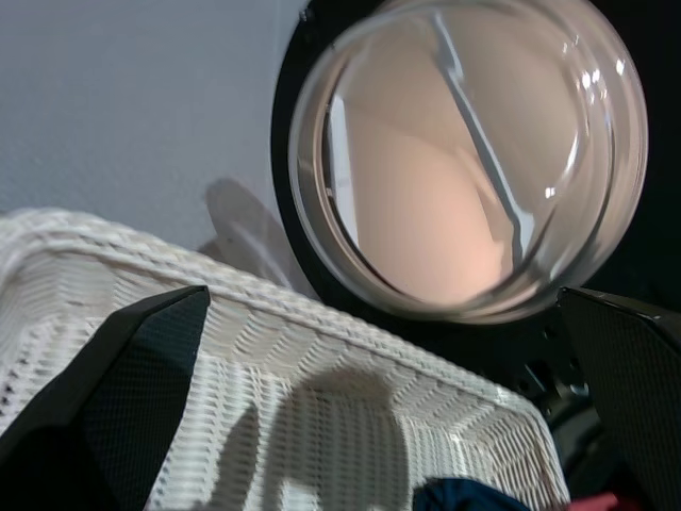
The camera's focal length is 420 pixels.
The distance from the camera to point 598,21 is 0.259 meters.
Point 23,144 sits 0.607 meters from the camera.
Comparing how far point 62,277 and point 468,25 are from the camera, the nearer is point 62,277.
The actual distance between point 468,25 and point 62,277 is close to 0.294 meters.
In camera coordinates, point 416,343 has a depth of 0.436 meters.
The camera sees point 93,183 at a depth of 0.634 meters.
